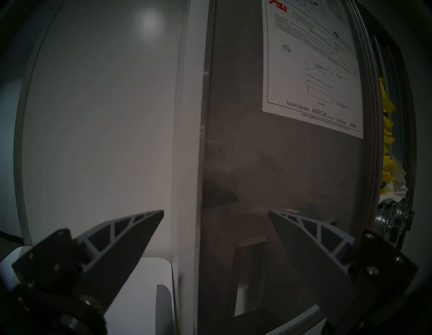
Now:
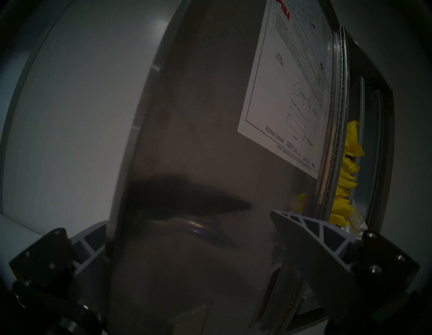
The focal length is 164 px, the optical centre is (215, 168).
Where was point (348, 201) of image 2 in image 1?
[390, 157]
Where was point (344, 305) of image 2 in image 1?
on the gripper
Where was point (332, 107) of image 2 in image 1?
[363, 66]
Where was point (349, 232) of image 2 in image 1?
[394, 187]
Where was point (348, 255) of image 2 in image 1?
on the gripper
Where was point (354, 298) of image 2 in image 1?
on the gripper
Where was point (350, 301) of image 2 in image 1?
on the gripper
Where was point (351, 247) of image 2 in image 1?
on the gripper
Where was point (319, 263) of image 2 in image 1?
on the gripper
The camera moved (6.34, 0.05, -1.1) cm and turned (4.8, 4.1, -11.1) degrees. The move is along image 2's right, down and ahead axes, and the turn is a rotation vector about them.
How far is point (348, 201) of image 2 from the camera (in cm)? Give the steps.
Same point in image 1: (390, 157)
Lens distortion: too large to triangulate
Depth by eye ≈ 30.2 cm
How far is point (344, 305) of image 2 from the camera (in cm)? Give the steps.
Same point in image 1: it moves with the camera, so can't triangulate
Depth by eye ≈ 4.7 cm
